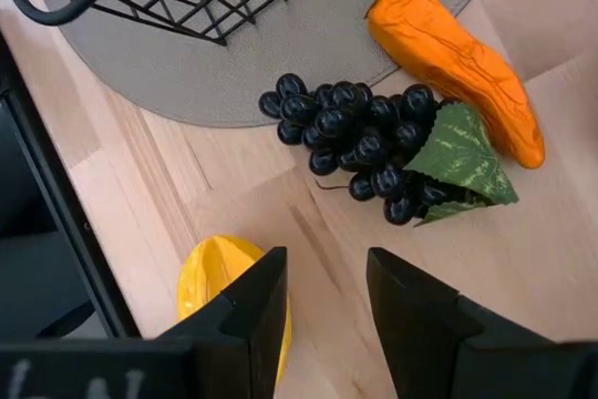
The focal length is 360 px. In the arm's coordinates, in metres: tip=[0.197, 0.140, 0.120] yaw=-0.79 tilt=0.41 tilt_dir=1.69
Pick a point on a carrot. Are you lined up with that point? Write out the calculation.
Carrot: pixel (454, 73)
Going straight down, the gripper lands at: (382, 206)
Gap right in the picture ≈ 0.038 m
Gap up in the picture ≈ 0.077 m
Picture right, in the arm's axes = (cos(yaw), sin(yaw)) = (cos(-0.79), sin(-0.79)) = (0.704, -0.710)
Picture up, in the arm's axes = (-sin(yaw), cos(yaw)) = (0.710, 0.704)
Move = gap right × picture right + gap up × picture up = 0.038 × (0.704, -0.710) + 0.077 × (0.710, 0.704) = (0.081, 0.027) m
Goal = tip + move = (0.197, 0.140) + (0.081, 0.027) = (0.278, 0.167) m
Distance to move = √(0.081² + 0.027²) = 0.085 m
Lined up (within 0.02 m)? 0.085 ≥ 0.02, so no
